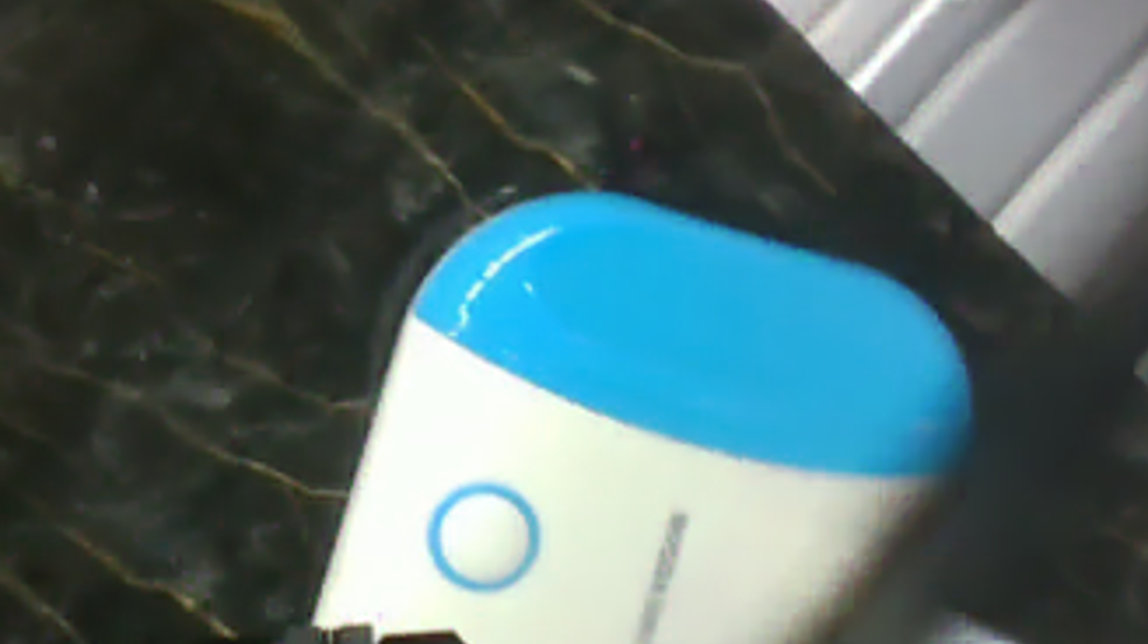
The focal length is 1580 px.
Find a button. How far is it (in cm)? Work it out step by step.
Location: (484, 519)
Edges: (428, 537), (537, 537)
Apparent size = 537 - 428 = 109 px
True size: about 2.6 cm
Distance from the camera = focal length * true size / apparent size = 1580 * 2.6 / 109 = 37.7 cm
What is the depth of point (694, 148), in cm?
41.0
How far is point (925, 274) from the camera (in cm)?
43.0
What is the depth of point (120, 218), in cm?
38.1
